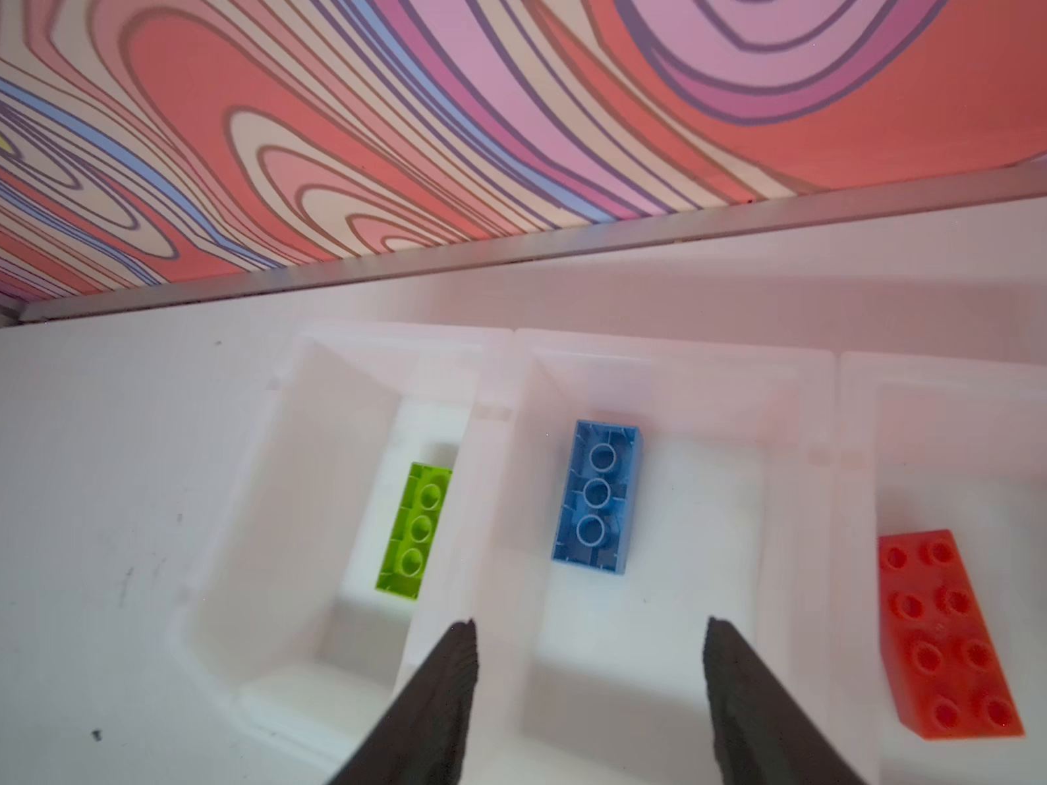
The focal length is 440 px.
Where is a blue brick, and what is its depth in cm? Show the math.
Position in the image: (593, 531)
Opposite edges: (565, 490), (633, 501)
Span in pixels = sqrt((633 - 565)^2 + (501 - 490)^2) = 69 px
Real span: about 3.3 cm
Distance from the camera = focal length * real span / span in pixels = 440 * 3.3 / 69 = 21.0 cm
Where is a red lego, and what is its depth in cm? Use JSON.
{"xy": [953, 701], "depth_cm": 15.4}
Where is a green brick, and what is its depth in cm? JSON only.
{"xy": [413, 533], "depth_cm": 23.4}
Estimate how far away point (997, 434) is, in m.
0.154
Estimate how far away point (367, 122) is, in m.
0.267
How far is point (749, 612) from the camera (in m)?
0.195
